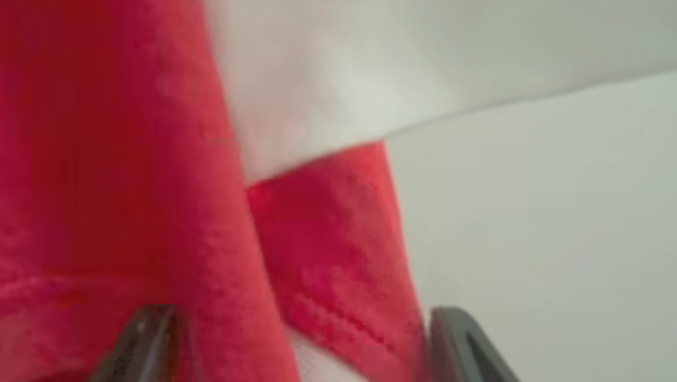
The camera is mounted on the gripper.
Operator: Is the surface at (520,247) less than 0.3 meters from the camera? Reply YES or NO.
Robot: NO
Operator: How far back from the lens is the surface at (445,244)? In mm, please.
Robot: 618
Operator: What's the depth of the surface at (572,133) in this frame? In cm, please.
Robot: 55.2
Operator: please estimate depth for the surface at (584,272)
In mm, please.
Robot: 584
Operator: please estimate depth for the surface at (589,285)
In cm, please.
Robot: 58.5
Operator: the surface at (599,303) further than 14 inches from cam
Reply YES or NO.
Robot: YES
